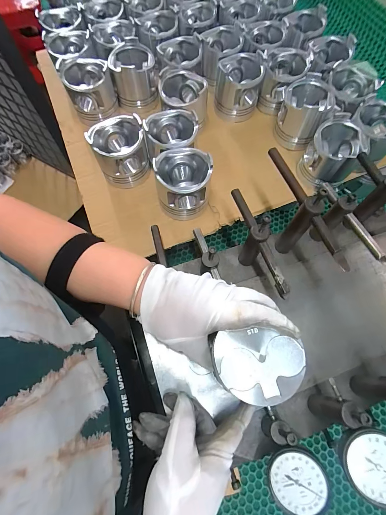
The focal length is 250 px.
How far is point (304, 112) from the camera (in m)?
0.42
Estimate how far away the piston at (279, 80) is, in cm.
50.0
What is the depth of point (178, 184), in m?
0.35
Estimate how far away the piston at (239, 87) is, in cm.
49.3
